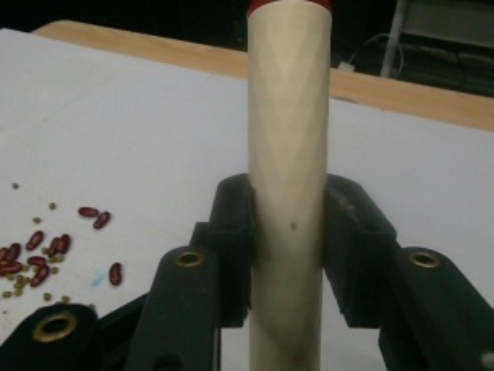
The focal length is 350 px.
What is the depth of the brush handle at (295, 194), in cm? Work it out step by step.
Physical span ≈ 1.8 cm
Opposite edges: (255, 194), (323, 194)
Apparent span = 323 − 255 = 68 px
Depth = focal length × physical span ÷ apparent span = 350 × 1.8 ÷ 68 = 9.3 cm
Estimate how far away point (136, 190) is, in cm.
29.3
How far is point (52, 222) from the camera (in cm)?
27.3
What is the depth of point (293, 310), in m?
0.095
